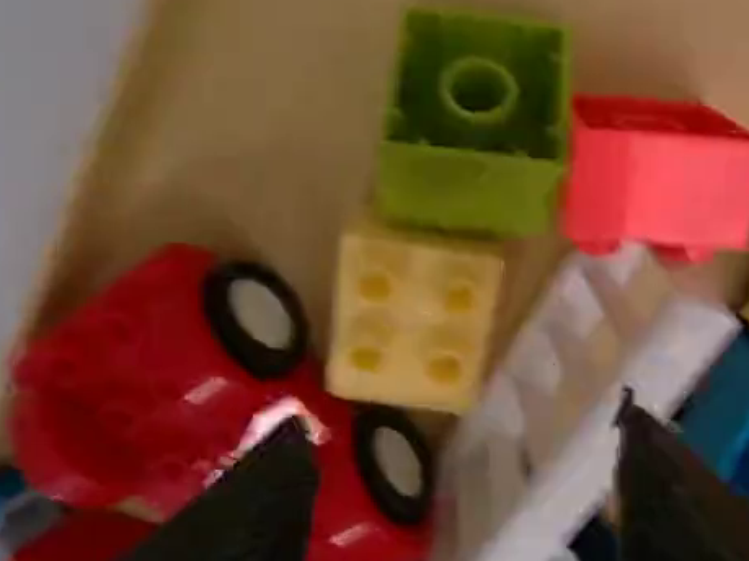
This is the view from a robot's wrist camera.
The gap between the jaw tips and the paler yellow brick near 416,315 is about 1.5 inches.
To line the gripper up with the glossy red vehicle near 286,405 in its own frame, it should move 1.5 inches to the left and 0.9 inches down.
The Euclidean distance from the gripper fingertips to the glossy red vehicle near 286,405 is 2.2 inches.
